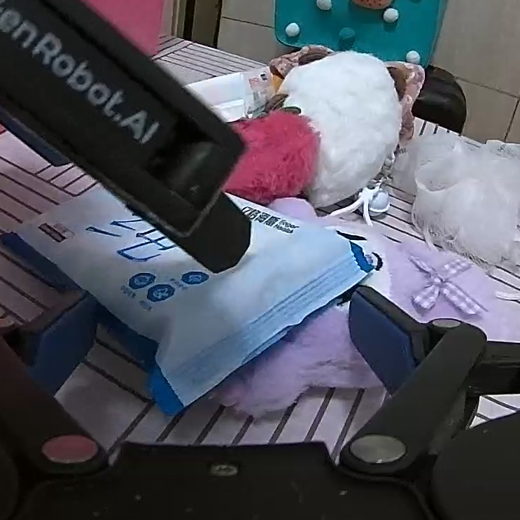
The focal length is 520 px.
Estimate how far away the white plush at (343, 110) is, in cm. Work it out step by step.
Actual size ≈ 6.9 cm
Opposite edges: (329, 56), (364, 186)
Size in pixels = √((364 − 329)² + (186 − 56)²) = 135 px
Distance from the camera = focal length × actual size / size in pixels = 520 × 6.9 / 135 = 26.6 cm
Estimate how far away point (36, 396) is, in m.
0.07
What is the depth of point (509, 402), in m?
0.16
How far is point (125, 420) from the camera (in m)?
0.15
